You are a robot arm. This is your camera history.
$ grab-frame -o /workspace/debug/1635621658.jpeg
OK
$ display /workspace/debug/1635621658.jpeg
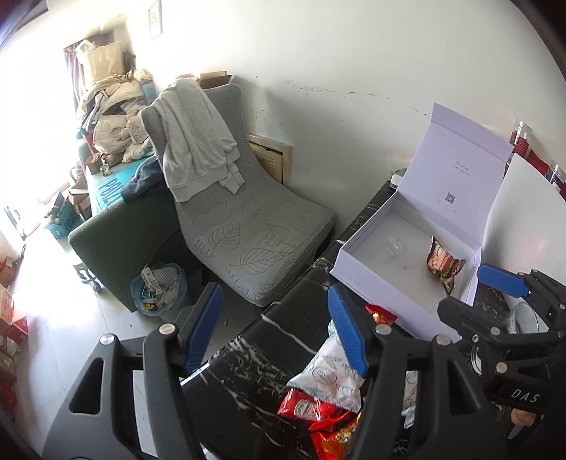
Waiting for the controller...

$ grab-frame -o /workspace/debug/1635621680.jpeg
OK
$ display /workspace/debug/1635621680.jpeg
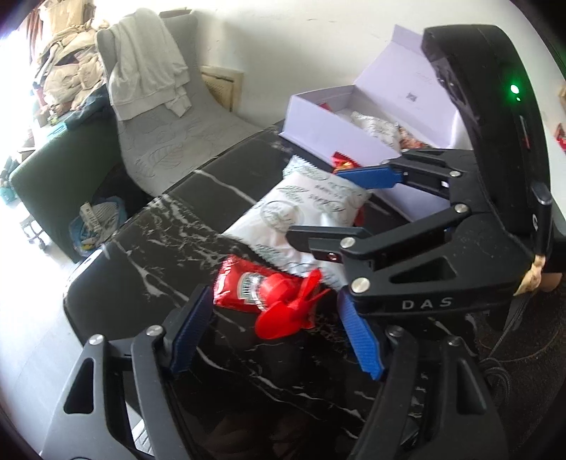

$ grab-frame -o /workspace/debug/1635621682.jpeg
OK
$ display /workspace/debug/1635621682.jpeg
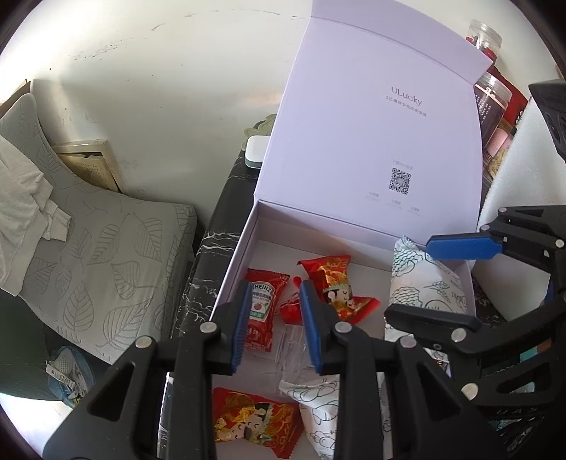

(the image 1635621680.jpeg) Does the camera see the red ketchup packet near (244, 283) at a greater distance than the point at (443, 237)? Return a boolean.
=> True
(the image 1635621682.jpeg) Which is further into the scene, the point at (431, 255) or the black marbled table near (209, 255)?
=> The black marbled table near (209, 255)
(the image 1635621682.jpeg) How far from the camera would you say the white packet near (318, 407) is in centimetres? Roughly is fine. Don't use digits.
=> Ten centimetres
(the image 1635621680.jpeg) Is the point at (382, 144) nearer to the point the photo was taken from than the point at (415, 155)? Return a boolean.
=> False
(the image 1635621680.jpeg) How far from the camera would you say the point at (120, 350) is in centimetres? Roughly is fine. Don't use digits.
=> Six centimetres
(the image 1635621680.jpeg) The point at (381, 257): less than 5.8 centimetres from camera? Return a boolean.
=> False
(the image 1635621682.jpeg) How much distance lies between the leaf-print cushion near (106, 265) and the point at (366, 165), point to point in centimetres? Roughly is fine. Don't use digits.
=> Sixty-one centimetres
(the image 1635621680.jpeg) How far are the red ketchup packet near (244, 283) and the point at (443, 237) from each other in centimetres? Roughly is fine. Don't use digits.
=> Twelve centimetres
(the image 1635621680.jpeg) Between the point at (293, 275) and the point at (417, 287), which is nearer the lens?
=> The point at (417, 287)
